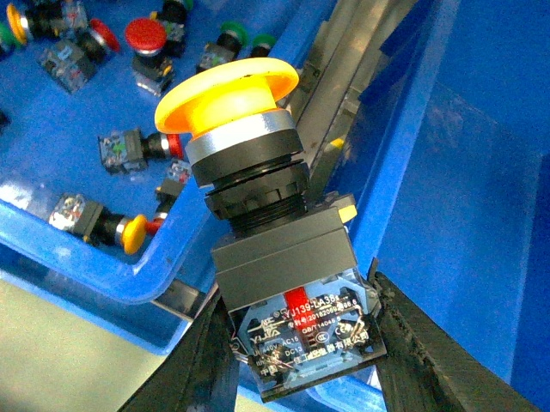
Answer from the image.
To grasp the red button near (146, 33), what opening width is needed? Tell me briefly.
A gripper closing on the red button near (146, 33) needs an opening of about 3.9 cm.

